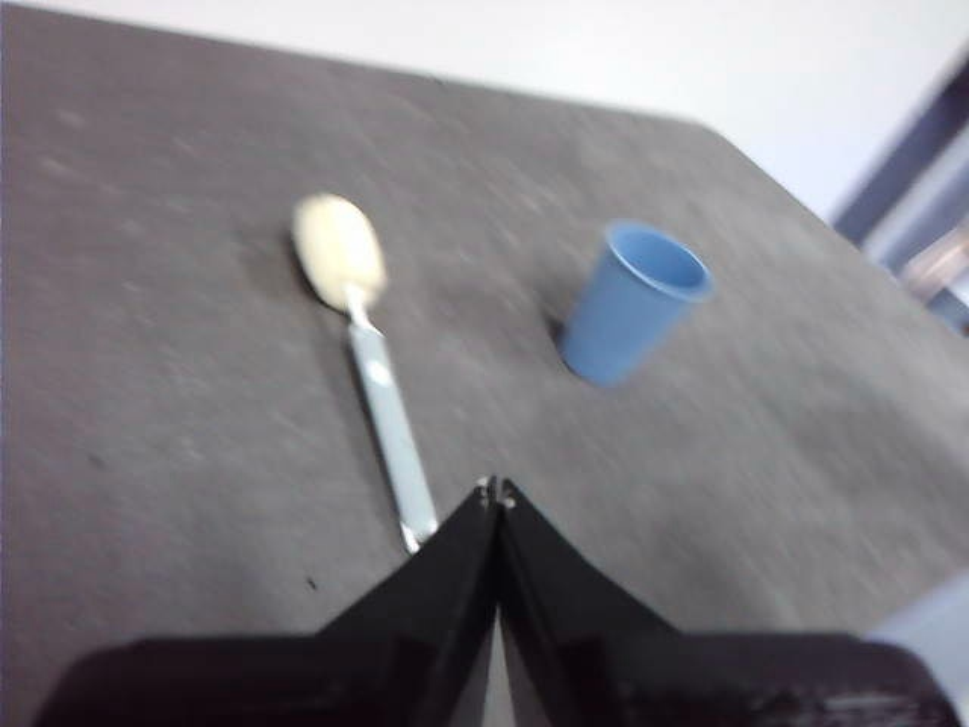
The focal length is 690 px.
Input: If a divider were set up midway between the cup and the grey handle, which compartment would the grey handle end up in, from the camera's view: left or right?
(a) right
(b) left
Output: b
Input: To shift a digital zoom from framing the cup to framing the grey handle, which horizontal direction must the view pan in the image, left or right?
(a) left
(b) right
Output: a
Input: Which has less clearance from the photo's top edge, the grey handle or the cup?
(a) the cup
(b) the grey handle
Output: a
